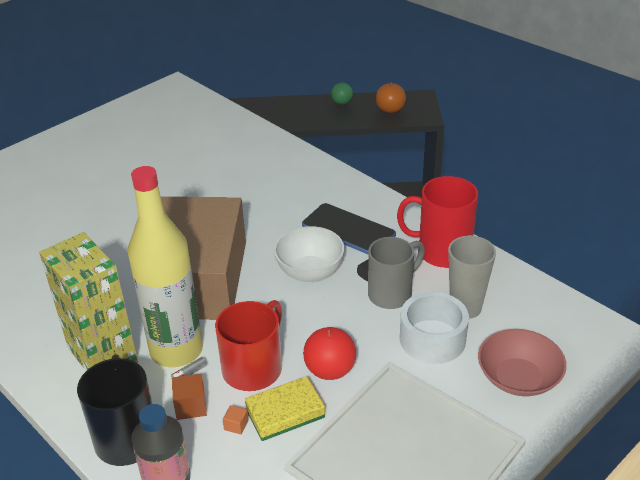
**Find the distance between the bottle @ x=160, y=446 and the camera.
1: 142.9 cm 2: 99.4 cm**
2

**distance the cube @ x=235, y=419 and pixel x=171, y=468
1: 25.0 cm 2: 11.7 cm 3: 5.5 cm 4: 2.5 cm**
2

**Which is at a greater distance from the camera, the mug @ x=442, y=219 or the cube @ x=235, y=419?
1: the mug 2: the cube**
1

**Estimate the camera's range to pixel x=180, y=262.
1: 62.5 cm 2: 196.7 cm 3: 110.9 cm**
3

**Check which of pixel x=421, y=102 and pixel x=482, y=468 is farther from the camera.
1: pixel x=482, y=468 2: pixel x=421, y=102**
2

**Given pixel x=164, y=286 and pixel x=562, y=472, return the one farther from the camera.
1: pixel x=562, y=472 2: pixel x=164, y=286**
1

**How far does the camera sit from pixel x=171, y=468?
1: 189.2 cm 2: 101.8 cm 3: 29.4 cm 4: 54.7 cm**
2

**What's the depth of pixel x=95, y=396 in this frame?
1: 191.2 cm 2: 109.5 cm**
2

